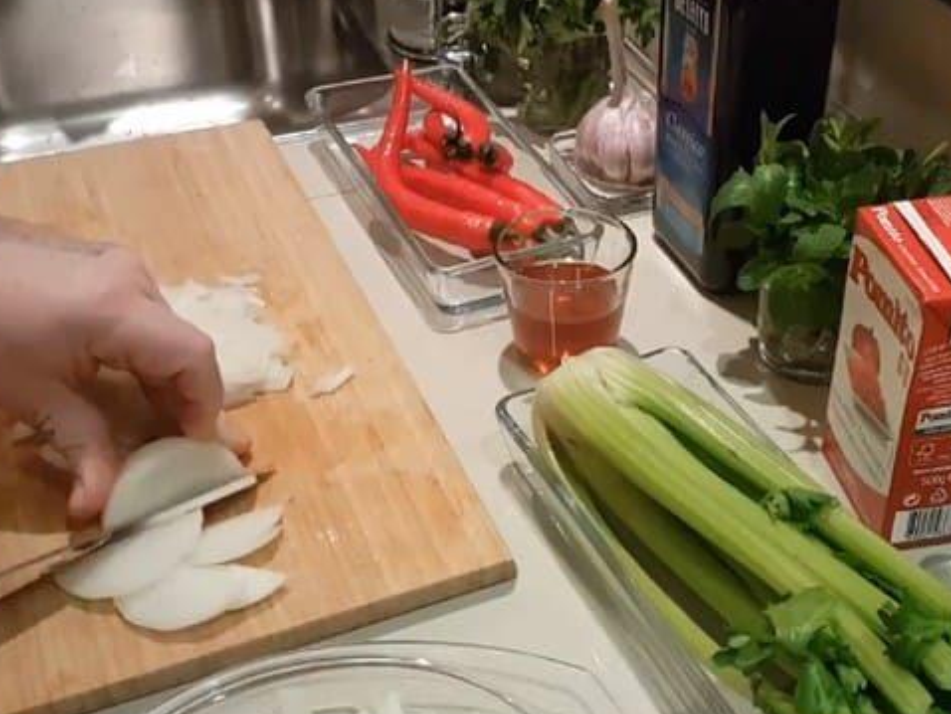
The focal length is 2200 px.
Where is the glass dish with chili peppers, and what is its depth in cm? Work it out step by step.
Position in the image: (436, 181)
Edge pixels: (377, 76), (504, 315)
Apparent size = sqrt((504 - 377)^2 + (315 - 76)^2) = 271 px
Physical size ≈ 14.0 cm
Depth = focal length * physical size / apparent size = 2200 * 14.0 / 271 = 113.7 cm
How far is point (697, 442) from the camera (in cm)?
89.0
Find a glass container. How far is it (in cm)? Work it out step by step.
Position in the image: (406, 247)
Edge pixels: (361, 80), (490, 319)
Apparent size = sqrt((490 - 361)^2 + (319 - 80)^2) = 272 px
Physical size ≈ 13.7 cm
Depth = focal length * physical size / apparent size = 2200 * 13.7 / 272 = 110.8 cm
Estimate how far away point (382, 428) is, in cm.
95.8
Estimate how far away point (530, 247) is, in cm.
104.1
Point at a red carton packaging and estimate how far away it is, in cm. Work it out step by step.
Position in the image: (924, 366)
Edge pixels: (904, 545), (940, 199)
Apparent size = sqrt((940 - 904)^2 + (545 - 199)^2) = 348 px
Physical size ≈ 13.7 cm
Depth = focal length * physical size / apparent size = 2200 * 13.7 / 348 = 86.6 cm
